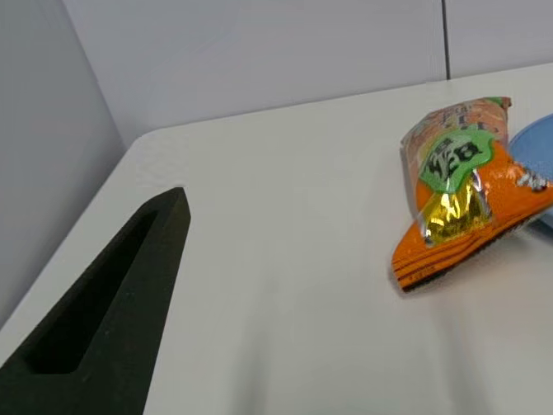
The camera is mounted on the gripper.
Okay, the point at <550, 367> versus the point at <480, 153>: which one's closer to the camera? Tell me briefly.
That would be the point at <550, 367>.
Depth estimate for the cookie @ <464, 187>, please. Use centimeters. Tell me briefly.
Estimated at 29 centimetres.
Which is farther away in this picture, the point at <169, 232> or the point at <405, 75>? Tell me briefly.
I think the point at <405, 75>.
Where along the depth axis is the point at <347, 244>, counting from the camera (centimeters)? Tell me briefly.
That's 38 centimetres.
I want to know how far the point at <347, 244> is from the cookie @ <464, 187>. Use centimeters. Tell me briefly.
I get 11 centimetres.
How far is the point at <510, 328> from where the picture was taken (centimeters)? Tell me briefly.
Maybe 28 centimetres.
